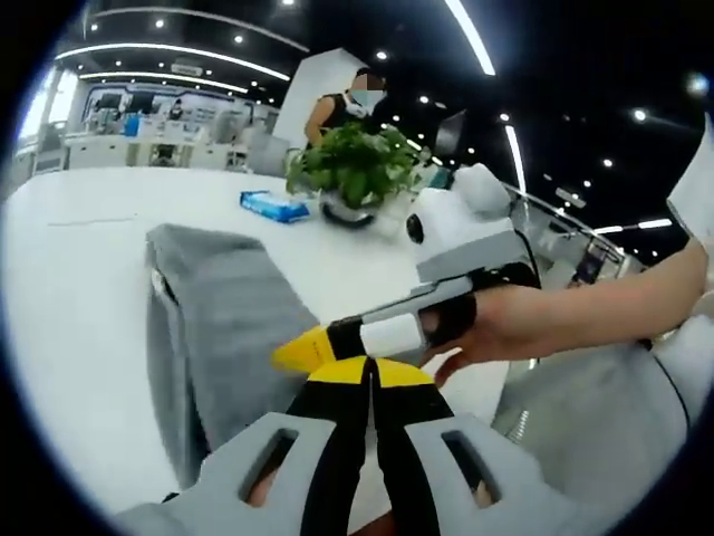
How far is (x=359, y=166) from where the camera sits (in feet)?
1.833

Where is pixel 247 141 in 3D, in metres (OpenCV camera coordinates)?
(-1.550, -1.532, 2.507)

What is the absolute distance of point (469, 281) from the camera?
125 mm

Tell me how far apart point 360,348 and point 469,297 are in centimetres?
6.7

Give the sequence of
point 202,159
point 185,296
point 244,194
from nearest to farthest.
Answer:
point 185,296 → point 244,194 → point 202,159

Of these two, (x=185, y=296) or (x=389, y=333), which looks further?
(x=185, y=296)

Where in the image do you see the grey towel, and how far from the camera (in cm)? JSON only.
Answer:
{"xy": [218, 324], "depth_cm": 17.7}

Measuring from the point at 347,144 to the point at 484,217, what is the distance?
1.682 feet

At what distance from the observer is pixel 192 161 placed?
1.826m

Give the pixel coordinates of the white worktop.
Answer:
(79, 268)

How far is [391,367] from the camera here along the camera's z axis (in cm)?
10.4

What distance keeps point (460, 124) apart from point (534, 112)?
2.346 meters

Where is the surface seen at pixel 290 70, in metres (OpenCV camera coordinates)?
(-1.554, -3.839, 3.499)

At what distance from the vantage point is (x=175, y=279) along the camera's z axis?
0.191 meters

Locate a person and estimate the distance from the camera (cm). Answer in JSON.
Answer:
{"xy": [340, 107], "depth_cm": 130.7}

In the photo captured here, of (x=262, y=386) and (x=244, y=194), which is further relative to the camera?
(x=244, y=194)

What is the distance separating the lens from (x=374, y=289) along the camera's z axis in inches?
15.10

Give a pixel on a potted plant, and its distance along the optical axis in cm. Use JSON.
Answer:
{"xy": [351, 169], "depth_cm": 55.4}

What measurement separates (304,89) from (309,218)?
11.869 ft

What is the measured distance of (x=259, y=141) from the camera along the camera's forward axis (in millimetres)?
1978

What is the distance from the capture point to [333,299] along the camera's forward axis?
12.44 inches

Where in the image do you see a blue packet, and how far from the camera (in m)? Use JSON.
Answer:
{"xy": [272, 204], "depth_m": 0.509}
